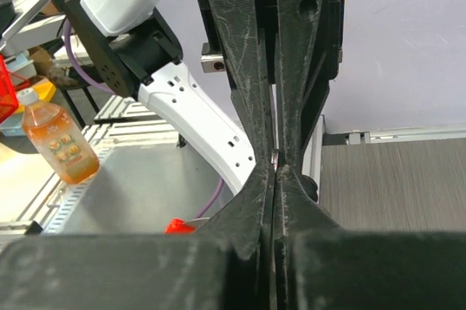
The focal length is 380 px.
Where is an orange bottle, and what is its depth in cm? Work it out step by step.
Pixel: (61, 144)
Edge pixels: (23, 90), (86, 179)
Apparent span = √((86 − 23)² + (179 − 90)²) = 109 px
Real span ≈ 20.2 cm
Depth = focal length × real span / apparent span = 380 × 20.2 / 109 = 70.4 cm
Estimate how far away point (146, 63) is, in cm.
44.7
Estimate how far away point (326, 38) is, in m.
0.173
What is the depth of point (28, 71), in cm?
270.0
